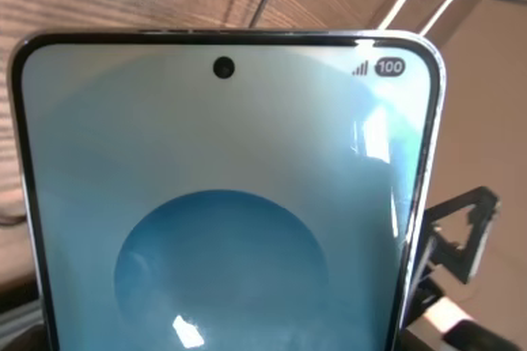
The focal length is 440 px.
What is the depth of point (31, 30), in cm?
19.4
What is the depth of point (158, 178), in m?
0.084
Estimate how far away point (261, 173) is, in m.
0.084
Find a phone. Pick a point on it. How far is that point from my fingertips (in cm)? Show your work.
Where the fingertips would meet: pixel (216, 349), depth ~ 9.5 cm
Phone: pixel (224, 148), depth ~ 8.3 cm
Forward = object depth - fingertip depth = 8.3 - 9.5 = -1.2 cm
Right of the fingertips ~ 0.2 cm
Down from the fingertips ~ -4.2 cm
Distance = sqrt(forward**2 + right**2 + down**2) = sqrt((-1.2)**2 + 0.2**2 + (-4.2)**2) = 4.4 cm
